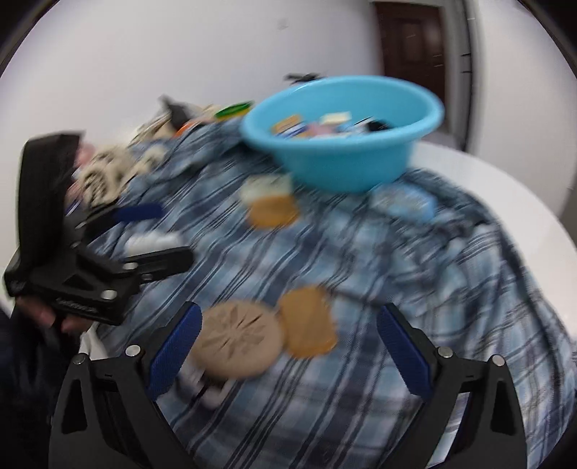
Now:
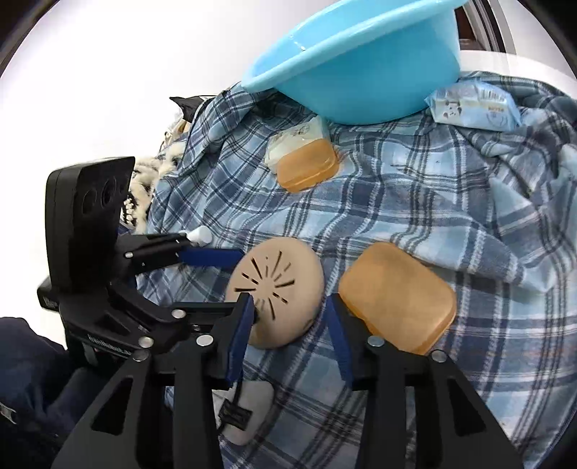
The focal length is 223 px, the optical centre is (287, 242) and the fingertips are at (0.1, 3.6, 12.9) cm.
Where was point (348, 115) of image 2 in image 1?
[314, 181]
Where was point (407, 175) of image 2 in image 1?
[341, 240]
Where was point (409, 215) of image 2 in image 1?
[336, 265]
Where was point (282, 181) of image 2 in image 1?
[252, 216]
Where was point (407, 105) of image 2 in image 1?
[358, 187]
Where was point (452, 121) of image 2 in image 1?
[382, 209]
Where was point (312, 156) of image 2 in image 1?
[280, 205]
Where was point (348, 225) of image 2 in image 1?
[295, 264]
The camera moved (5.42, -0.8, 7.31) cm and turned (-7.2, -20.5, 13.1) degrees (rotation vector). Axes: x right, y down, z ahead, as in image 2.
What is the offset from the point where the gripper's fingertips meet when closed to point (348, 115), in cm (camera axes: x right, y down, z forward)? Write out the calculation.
In image 1: (314, 181)
Lens distortion: too large to triangulate
Estimated depth ≈ 20.8 cm
Right of the camera ≈ 6.7 cm
Down from the camera ≈ -13.8 cm
From the fingertips = (right, down, depth) - fingertips = (6.7, -13.8, 20.8) - (0.1, 3.6, 12.9) = (6.6, -17.4, 7.9) cm
Between the fingers? no
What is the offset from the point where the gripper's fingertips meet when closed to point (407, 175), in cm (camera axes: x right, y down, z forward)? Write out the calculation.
In image 1: (341, 240)
Lens distortion: too large to triangulate
Estimated depth ≈ 13.3 cm
Right of the camera ≈ 8.3 cm
Down from the camera ≈ -4.6 cm
From the fingertips = (right, down, depth) - fingertips = (8.3, -4.6, 13.3) - (0.1, 3.6, 12.9) = (8.2, -8.2, 0.4) cm
Between the fingers? no
